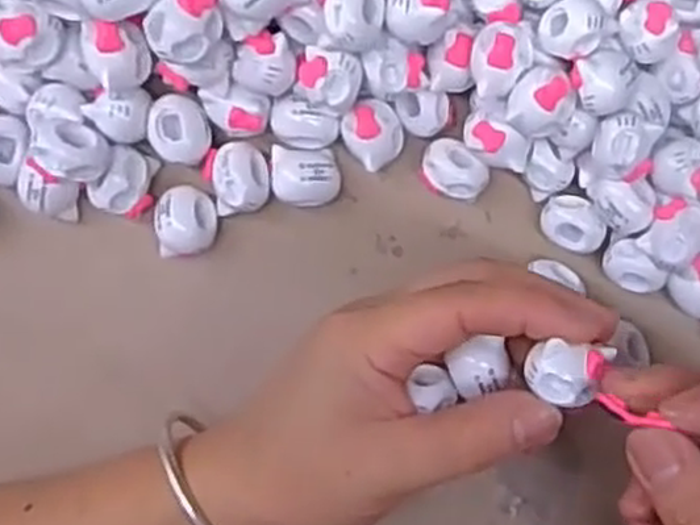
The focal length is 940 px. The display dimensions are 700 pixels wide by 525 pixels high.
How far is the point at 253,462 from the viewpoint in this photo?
0.295 m

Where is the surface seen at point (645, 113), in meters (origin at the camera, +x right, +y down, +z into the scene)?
(0.109, -0.055, 0.339)

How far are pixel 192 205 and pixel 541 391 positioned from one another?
0.504ft

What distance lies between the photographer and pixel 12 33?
1.142ft

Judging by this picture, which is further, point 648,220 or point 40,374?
point 40,374

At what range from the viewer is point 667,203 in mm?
345

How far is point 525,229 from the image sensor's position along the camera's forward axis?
1.234ft

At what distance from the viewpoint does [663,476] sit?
25.7 cm

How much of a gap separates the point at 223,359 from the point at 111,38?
0.418 ft

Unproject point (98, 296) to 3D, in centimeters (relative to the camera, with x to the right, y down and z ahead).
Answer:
(-9.7, 1.4, 39.1)

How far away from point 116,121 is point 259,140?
0.168 ft

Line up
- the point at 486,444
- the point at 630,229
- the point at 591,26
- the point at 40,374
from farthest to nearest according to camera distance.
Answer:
the point at 40,374 → the point at 630,229 → the point at 591,26 → the point at 486,444

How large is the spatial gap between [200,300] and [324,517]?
12.5cm

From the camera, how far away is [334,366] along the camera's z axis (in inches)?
11.36

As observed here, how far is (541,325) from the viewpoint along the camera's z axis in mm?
278

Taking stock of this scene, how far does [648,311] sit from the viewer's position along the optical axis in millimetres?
368

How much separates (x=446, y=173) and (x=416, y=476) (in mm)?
128

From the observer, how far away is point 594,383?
278 millimetres

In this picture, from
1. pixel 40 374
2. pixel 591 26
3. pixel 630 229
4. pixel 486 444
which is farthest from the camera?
pixel 40 374

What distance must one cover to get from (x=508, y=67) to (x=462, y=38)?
0.076ft

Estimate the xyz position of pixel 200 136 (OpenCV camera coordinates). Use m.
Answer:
(-0.054, -0.047, 0.370)

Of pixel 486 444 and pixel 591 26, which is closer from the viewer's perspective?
pixel 486 444
